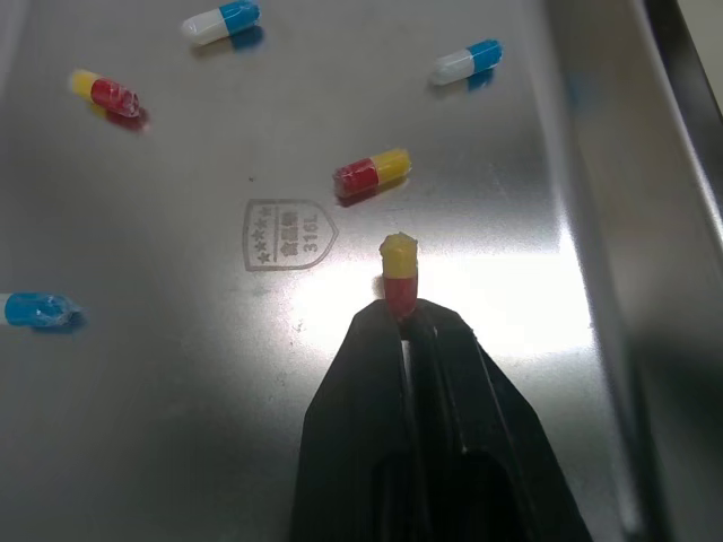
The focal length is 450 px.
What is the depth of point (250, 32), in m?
0.140
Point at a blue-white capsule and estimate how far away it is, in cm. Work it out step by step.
Pixel: (480, 57)
Endpoints: (432, 75), (502, 49)
Size in the image = sqrt((502 - 432)**2 + (75 - 49)**2) = 75 px
Real size ~ 2.1 cm
Distance from the camera = focal length * real size / size in the image = 450 * 2.1 / 75 = 12.6 cm
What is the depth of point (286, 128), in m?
0.127
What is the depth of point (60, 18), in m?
0.141
